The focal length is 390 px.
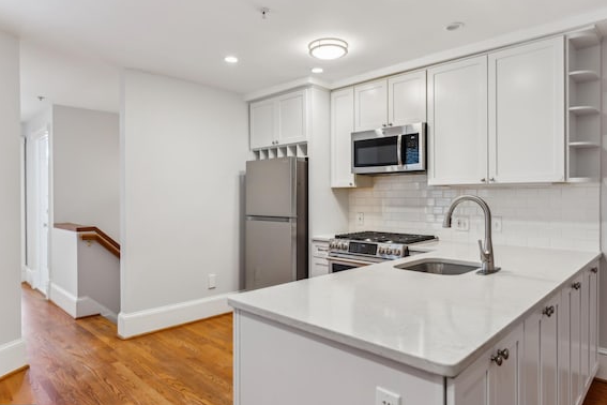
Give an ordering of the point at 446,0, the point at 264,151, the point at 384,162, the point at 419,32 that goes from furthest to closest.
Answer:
the point at 264,151 → the point at 384,162 → the point at 419,32 → the point at 446,0

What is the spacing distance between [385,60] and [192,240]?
8.42ft

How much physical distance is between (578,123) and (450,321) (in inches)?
93.5

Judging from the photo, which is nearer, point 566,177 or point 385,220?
point 566,177

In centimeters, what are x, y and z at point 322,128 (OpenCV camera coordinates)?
(20, -77, 404)

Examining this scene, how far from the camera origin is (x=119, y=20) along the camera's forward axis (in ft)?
8.59

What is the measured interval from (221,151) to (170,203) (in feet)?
2.69

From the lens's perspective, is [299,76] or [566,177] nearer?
[566,177]

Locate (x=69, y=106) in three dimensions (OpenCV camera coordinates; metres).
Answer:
(-2.99, -1.22, 4.98)

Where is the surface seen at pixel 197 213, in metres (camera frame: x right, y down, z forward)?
(-1.11, 0.12, 4.11)

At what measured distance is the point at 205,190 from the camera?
4180mm

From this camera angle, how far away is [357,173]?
3782 mm

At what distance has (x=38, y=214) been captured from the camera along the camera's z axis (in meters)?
5.65

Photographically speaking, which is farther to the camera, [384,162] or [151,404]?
[384,162]

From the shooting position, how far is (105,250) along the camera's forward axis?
4.44 meters

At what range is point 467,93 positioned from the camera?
308cm

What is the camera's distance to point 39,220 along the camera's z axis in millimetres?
5599

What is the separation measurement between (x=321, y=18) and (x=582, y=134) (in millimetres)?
2021

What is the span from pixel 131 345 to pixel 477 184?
3196 millimetres

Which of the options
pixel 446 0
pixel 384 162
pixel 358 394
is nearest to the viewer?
pixel 358 394

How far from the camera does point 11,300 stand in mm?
2881

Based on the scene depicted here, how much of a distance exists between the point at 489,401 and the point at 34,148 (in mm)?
6490

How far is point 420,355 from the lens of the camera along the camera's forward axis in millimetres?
965
